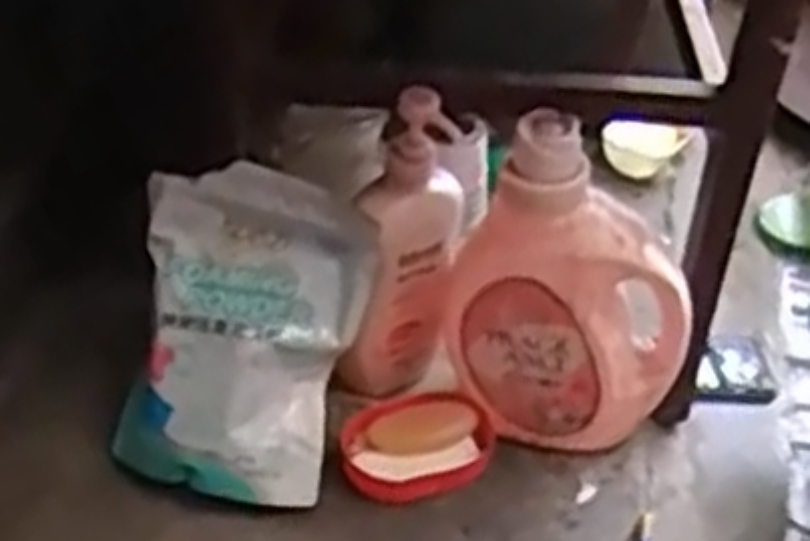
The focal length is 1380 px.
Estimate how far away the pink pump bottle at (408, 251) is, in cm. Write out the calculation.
Edges: (412, 106), (378, 398)
Physical span ≈ 21.7 cm
Apparent span = √((412 - 378)² + (398 - 106)²) = 294 px
Depth = focal length × physical span / apparent span = 1380 × 21.7 / 294 = 101.9 cm
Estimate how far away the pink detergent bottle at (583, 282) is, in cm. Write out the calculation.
Edges: (568, 114), (568, 451)
Physical span ≈ 24.6 cm
Apparent span = 451 - 114 = 337 px
Depth = focal length × physical span / apparent span = 1380 × 24.6 / 337 = 100.7 cm
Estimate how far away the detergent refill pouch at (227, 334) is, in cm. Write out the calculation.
Edges: (268, 168), (221, 501)
Physical span ≈ 24.5 cm
Apparent span = √((268 - 221)² + (501 - 168)²) = 336 px
Depth = focal length × physical span / apparent span = 1380 × 24.5 / 336 = 100.6 cm
